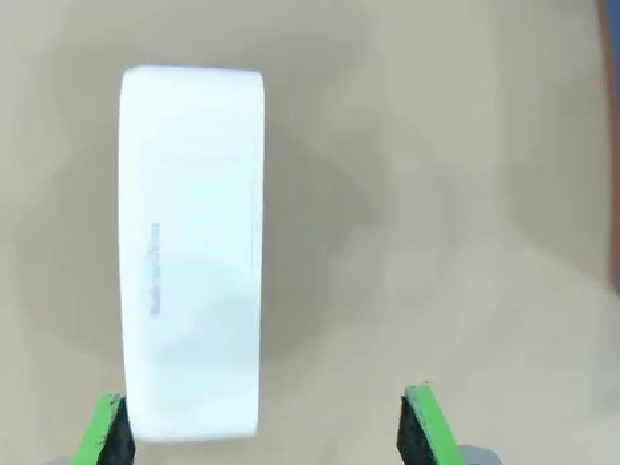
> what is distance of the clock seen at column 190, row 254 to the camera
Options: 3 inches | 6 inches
6 inches
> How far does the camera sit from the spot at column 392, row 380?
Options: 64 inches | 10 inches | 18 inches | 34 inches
10 inches
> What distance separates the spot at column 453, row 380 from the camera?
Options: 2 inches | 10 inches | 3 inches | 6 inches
10 inches
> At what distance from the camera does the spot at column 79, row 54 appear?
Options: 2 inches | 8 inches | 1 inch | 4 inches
8 inches
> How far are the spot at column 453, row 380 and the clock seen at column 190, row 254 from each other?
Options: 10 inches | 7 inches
7 inches
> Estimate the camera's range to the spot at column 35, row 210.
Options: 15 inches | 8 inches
8 inches
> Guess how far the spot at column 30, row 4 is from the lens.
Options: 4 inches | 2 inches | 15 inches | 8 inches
8 inches
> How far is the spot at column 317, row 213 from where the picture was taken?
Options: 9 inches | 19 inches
9 inches
